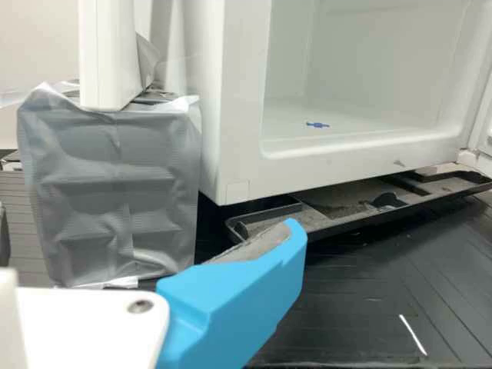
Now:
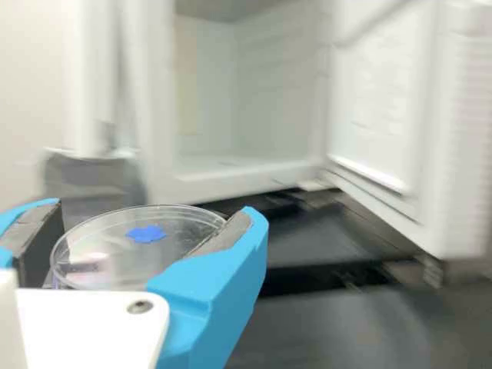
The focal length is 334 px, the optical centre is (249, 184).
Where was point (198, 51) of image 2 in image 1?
out of view
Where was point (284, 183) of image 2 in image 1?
[407, 166]
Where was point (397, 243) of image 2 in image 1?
out of view
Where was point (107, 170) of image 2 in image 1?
[146, 134]
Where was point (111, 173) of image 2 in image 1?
[152, 140]
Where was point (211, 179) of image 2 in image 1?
[310, 157]
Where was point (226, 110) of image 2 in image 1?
[305, 41]
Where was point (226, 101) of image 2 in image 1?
[307, 27]
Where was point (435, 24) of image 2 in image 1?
out of view
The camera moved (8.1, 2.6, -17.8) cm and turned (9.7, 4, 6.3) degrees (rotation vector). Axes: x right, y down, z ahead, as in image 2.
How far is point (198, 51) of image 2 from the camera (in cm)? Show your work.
In image 1: out of view, so can't triangulate
Depth: about 70.1 cm
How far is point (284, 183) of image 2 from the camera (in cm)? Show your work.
In image 1: (407, 166)
Lens distortion: small
Without the rotation = (407, 166) rotated by (-9.7, -4, -6.3) degrees = (380, 207)
Parallax in x = 380 - 284 = 96 px
Pixels from centre = 380 - 249 = 131 px
Depth = (focal length * move right - pixels from centre * move ahead) / parallax = (334 * 8.1 - 131 * (-17.8)) / 96 = (2705.4 - (-2331.8)) / 96 = 5037.2 / 96 = 52.5 cm
